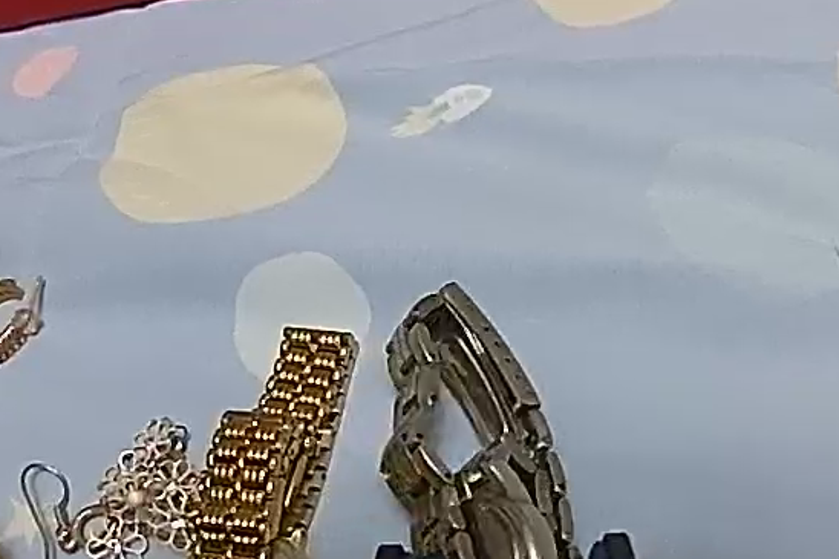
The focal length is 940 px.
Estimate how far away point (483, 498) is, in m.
0.127
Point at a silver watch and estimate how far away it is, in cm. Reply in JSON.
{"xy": [484, 512], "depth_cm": 12.6}
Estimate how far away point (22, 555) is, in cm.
13.8
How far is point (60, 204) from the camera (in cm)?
18.1
